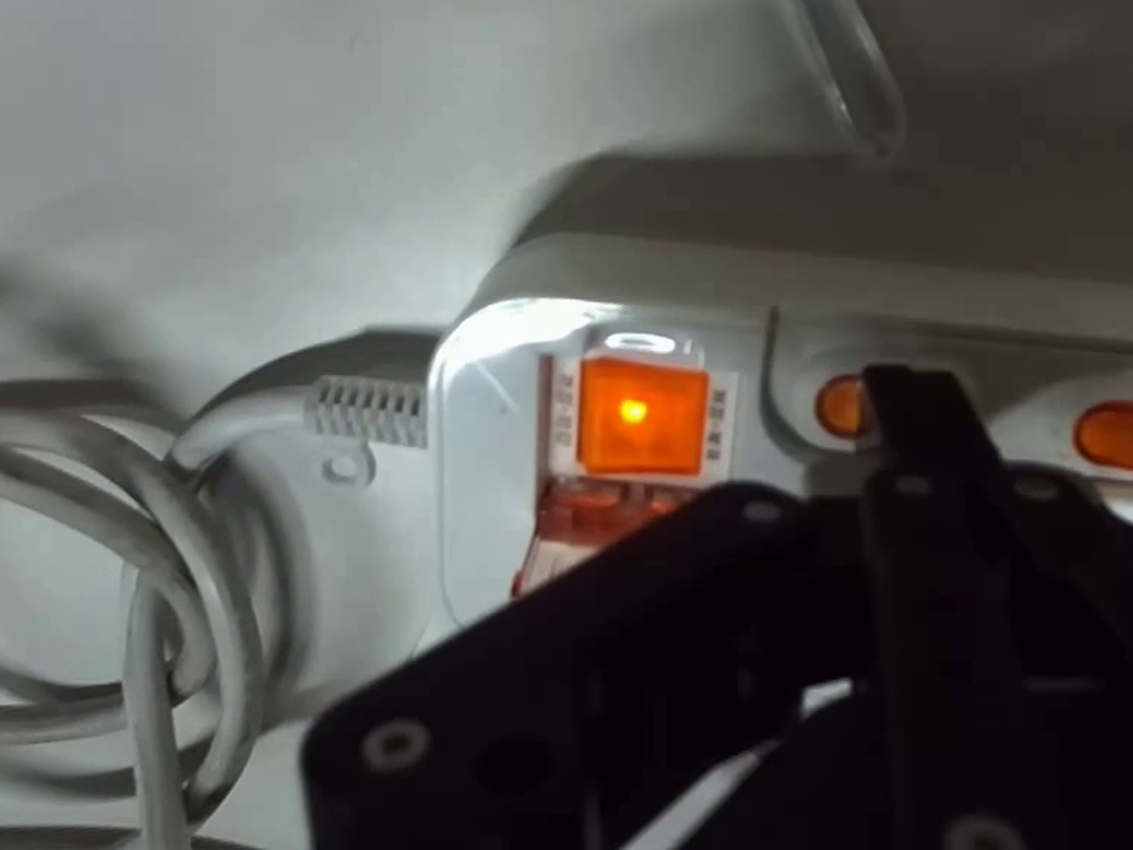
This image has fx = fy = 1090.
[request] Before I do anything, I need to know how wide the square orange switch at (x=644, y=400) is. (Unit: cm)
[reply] Close to 2.1 cm.
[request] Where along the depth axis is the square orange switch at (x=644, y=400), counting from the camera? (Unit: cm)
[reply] That's 18.0 cm.
